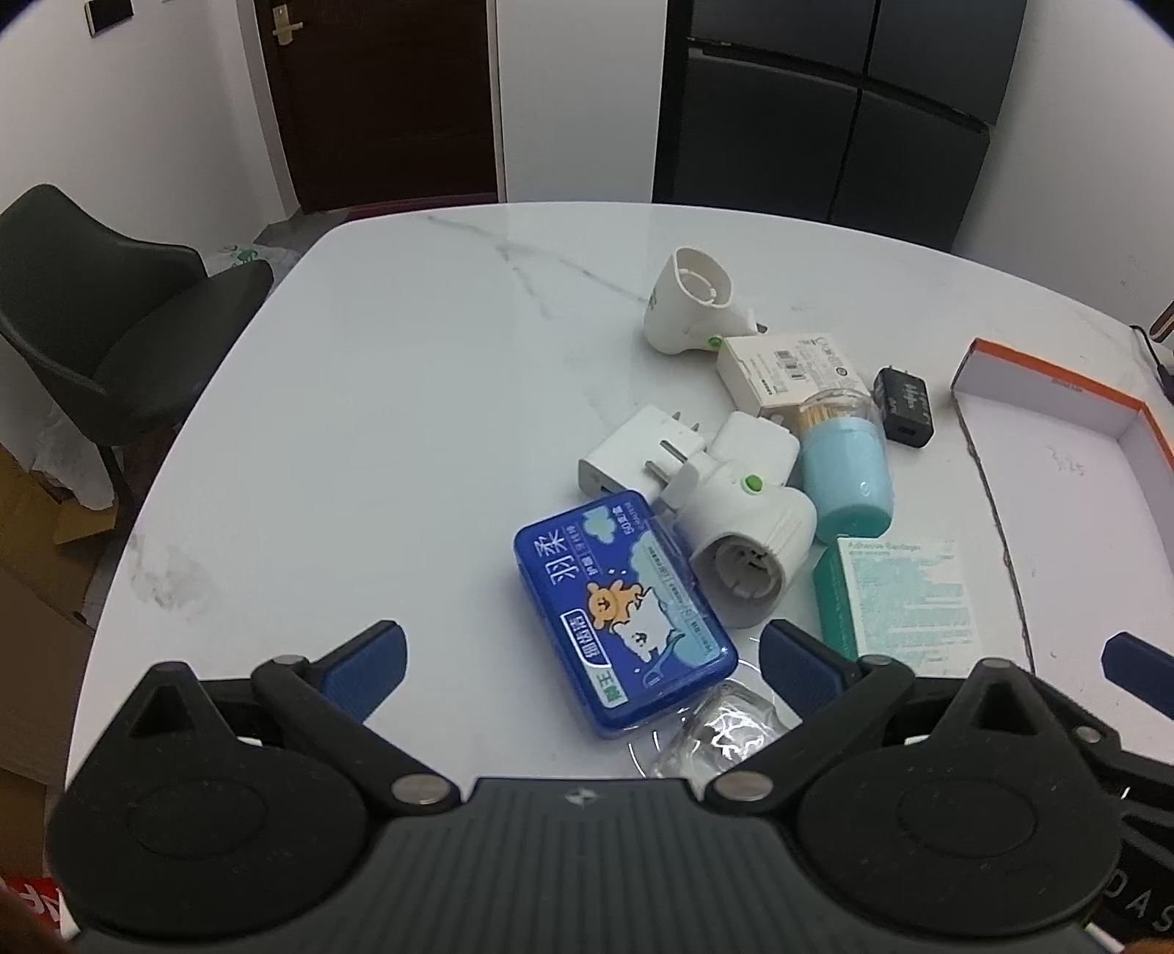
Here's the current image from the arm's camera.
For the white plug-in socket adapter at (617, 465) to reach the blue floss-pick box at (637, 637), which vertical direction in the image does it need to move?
down
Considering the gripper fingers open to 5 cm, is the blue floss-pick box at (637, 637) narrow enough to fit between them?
No
